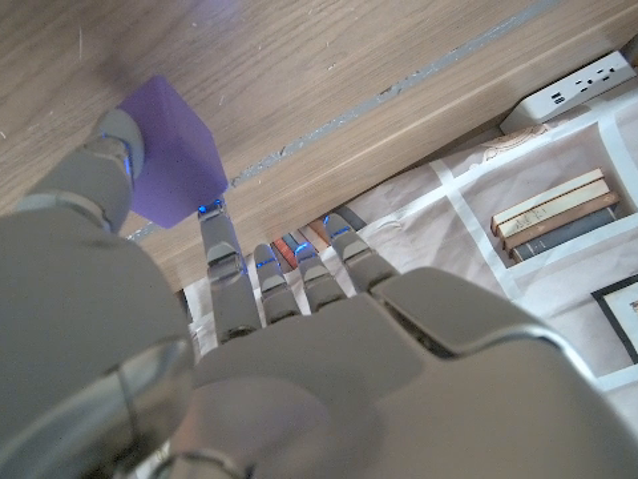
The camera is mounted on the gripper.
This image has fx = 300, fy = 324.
Based on this photo, what's the distance between the point at (286, 169) and the point at (362, 85) in mm? Just the number.
Answer: 111
Based on this photo, what's the distance between the purple block near (173, 165) and the point at (396, 249) in mm? Just the number.
Answer: 431
Based on this photo, what's the distance between the point at (527, 268) and the point at (213, 31) in mm? Just the number.
Answer: 493
Based on this photo, what's the distance between the point at (606, 381) and the point at (613, 248) in mm? Just the number.
Answer: 163
